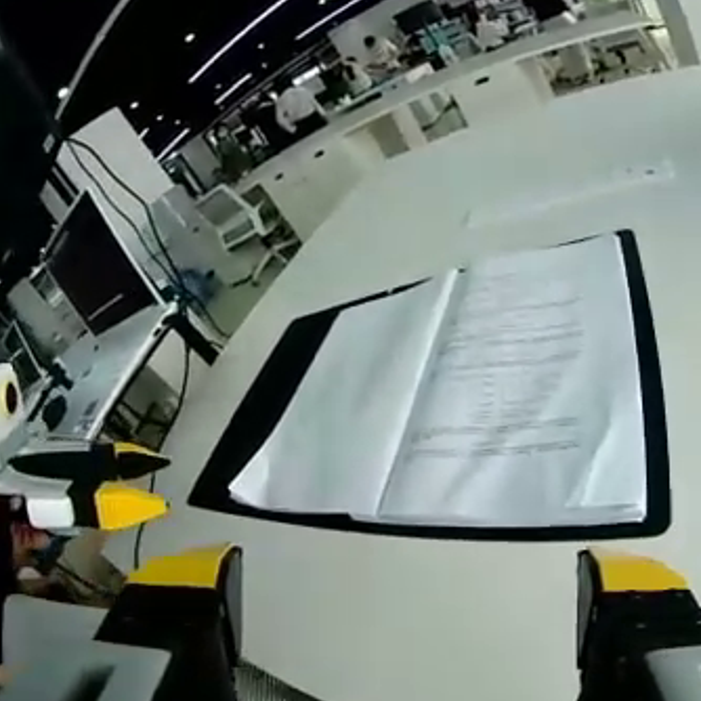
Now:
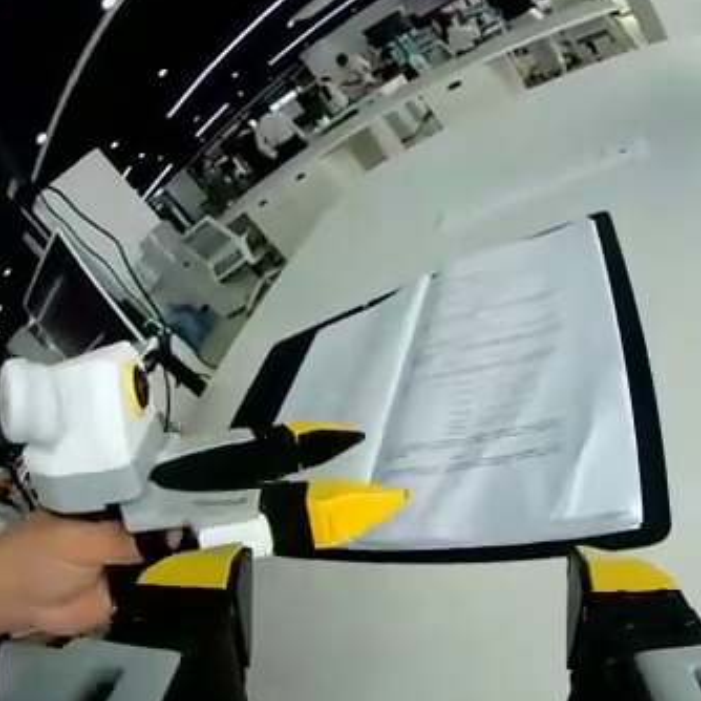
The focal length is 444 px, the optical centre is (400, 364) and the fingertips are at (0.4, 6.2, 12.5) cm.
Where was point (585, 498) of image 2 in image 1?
[599, 490]
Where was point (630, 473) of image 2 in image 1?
[638, 471]
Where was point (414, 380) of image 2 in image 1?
[440, 369]
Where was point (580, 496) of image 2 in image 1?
[594, 488]
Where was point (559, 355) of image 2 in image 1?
[581, 359]
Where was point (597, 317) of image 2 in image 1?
[617, 328]
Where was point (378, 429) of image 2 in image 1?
[404, 411]
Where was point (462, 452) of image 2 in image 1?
[485, 440]
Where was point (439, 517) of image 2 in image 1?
[462, 497]
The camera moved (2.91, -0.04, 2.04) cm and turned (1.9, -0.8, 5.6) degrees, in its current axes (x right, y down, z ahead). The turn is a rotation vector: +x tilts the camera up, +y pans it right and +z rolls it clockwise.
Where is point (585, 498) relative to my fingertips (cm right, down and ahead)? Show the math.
Match in image 1: (599, 490)
Lens distortion: too large to triangulate
Depth by eye: about 20.7 cm
Right of the camera: about 9.6 cm
Down from the camera: about 6.9 cm
Offset = (right, down, depth) - fingertips = (9.6, 6.9, 20.7) - (0.4, 6.2, 12.5) = (9.2, 0.7, 8.2) cm
Would closing now pinch that exact spot? no
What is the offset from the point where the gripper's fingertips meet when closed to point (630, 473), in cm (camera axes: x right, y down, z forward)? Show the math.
Match in image 1: (638, 471)
Lens distortion: too large to triangulate
Depth by eye: about 20.3 cm
Right of the camera: about 11.9 cm
Down from the camera: about 5.6 cm
Offset = (right, down, depth) - fingertips = (11.9, 5.6, 20.3) - (0.4, 6.2, 12.5) = (11.5, -0.6, 7.8) cm
Would closing now pinch that exact spot? no
